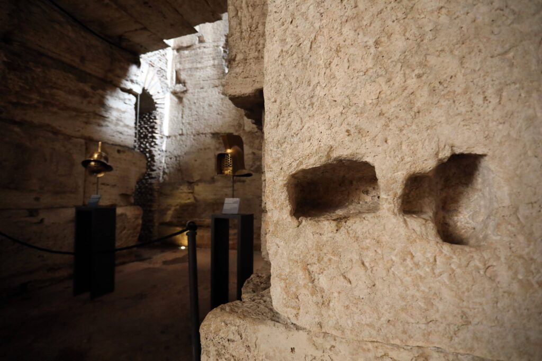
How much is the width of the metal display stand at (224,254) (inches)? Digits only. 17.5
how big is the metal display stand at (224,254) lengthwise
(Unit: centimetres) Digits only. 95.0
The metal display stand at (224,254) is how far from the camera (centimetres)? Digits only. 369.5
